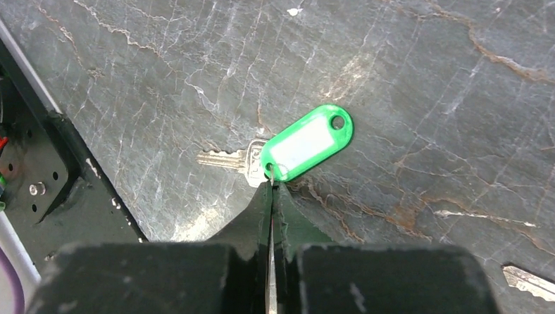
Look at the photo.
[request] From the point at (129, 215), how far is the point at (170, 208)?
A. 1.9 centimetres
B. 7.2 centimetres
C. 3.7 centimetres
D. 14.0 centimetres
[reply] C.
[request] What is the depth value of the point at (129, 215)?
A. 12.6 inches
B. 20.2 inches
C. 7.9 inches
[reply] C.
